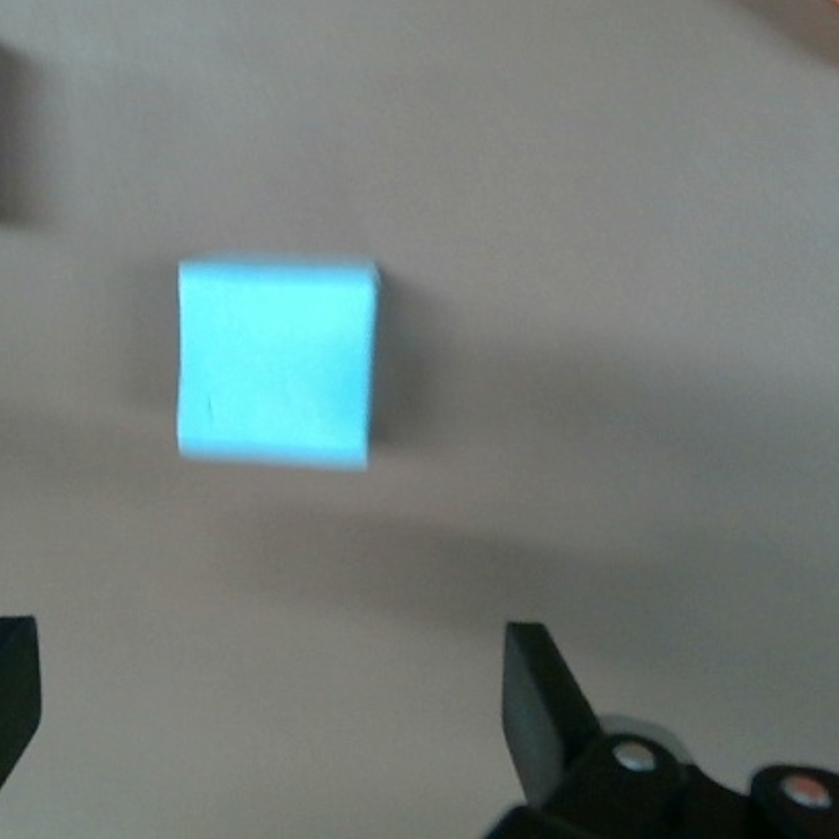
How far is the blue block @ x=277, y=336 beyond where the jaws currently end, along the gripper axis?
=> About 0.094 meters.
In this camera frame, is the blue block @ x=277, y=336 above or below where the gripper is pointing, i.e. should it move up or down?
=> Up.
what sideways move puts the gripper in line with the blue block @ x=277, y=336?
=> Left by 0.005 meters.
